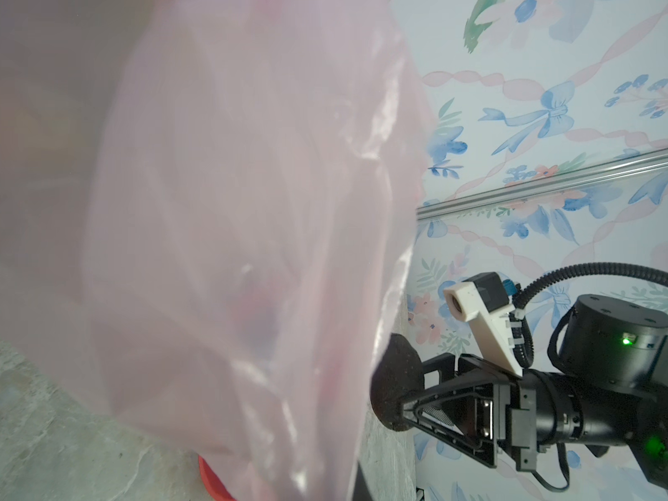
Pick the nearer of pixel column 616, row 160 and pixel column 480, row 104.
pixel column 480, row 104
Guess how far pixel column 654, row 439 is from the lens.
about 22 cm
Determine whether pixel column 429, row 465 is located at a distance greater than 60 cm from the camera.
yes
